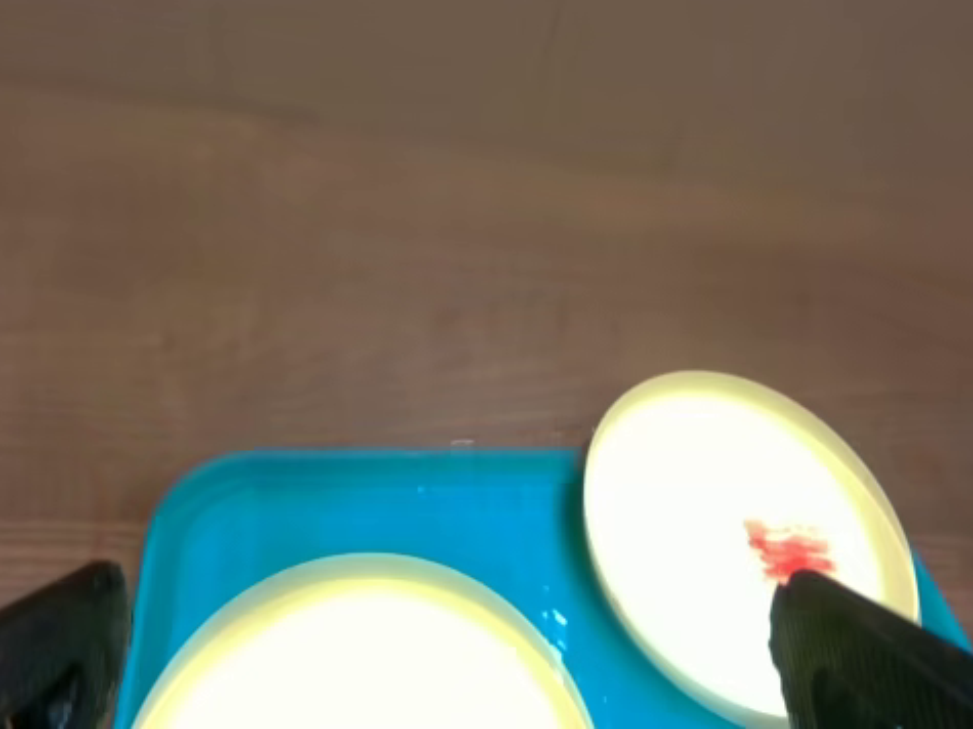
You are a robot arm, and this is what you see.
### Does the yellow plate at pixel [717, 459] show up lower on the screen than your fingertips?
no

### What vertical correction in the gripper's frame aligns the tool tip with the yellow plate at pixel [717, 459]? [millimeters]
down 151

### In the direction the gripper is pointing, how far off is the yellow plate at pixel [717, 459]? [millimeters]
255

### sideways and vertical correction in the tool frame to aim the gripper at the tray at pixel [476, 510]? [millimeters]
right 12, down 155

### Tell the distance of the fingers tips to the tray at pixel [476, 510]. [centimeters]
26.4

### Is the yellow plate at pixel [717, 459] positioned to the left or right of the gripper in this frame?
right

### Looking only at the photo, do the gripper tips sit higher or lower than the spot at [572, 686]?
higher

